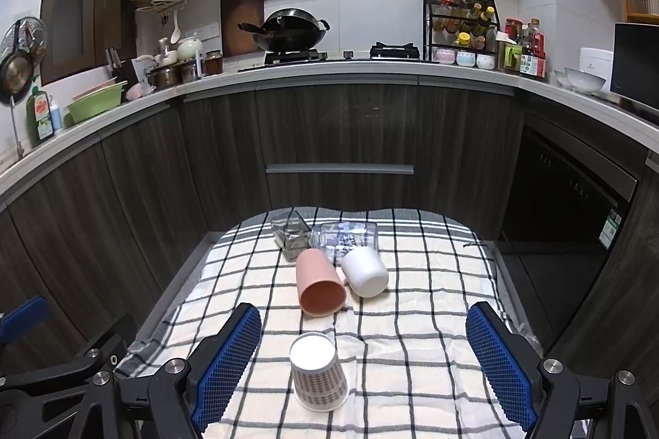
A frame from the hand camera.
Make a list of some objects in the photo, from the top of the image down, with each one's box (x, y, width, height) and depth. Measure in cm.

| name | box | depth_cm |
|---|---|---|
| black wok | [238, 9, 92, 44] | 94.5 |
| white bowl | [176, 36, 27, 25] | 115.1 |
| white bowl | [435, 48, 21, 17] | 108.0 |
| clear glass jar | [205, 50, 18, 25] | 121.3 |
| white bowl | [456, 51, 20, 16] | 106.6 |
| white bowl | [477, 54, 18, 16] | 105.4 |
| white bowl | [565, 68, 41, 26] | 62.0 |
| clear glass jar | [309, 221, 70, 41] | 53.1 |
| white cup | [341, 246, 48, 52] | 46.0 |
| pink cup | [296, 249, 51, 68] | 46.2 |
| white cup | [289, 332, 59, 80] | 28.4 |

